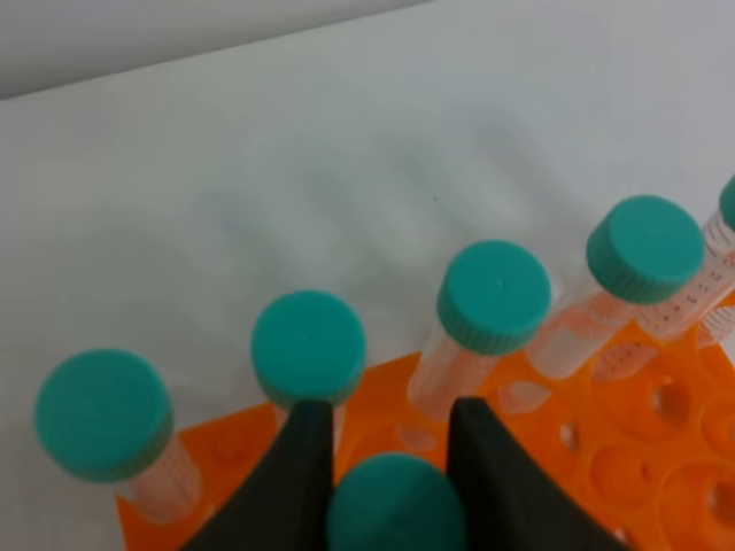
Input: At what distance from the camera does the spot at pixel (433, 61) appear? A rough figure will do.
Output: About 14 inches from the camera.
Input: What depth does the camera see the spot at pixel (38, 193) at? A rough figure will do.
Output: 12 inches or so.
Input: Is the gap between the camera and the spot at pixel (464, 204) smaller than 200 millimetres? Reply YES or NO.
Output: NO.
